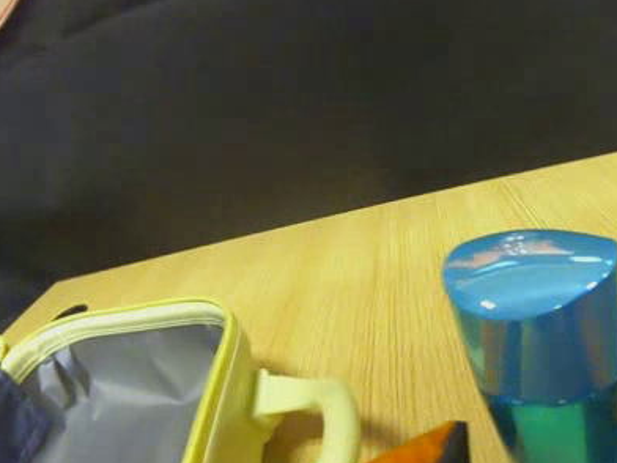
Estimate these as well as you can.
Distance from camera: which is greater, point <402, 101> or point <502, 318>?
Point <402, 101>
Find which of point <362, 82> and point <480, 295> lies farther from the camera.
Point <362, 82>
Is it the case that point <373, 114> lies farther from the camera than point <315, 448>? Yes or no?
Yes
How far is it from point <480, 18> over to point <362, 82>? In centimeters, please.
15.3 centimetres
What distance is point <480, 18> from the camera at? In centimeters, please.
48.2 centimetres
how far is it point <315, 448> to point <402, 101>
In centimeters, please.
42.1 centimetres
